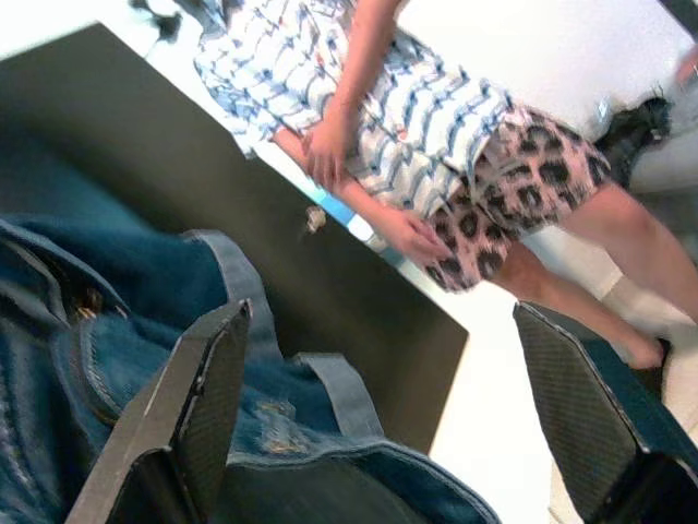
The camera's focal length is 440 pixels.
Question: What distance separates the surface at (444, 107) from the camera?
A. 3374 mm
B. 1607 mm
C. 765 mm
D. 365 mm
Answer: C

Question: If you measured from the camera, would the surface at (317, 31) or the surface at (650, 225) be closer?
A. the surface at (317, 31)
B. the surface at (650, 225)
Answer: B

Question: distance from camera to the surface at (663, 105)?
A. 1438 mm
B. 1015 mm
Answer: B

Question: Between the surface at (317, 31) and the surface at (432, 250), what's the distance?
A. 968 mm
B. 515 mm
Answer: B

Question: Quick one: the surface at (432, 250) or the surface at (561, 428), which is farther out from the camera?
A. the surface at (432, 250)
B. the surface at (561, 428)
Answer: A

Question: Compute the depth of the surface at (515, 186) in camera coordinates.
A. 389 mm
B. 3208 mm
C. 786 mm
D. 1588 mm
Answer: C

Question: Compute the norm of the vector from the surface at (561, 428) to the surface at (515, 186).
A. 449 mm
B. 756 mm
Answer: B

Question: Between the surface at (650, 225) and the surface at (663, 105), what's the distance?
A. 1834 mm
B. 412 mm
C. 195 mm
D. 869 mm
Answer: B

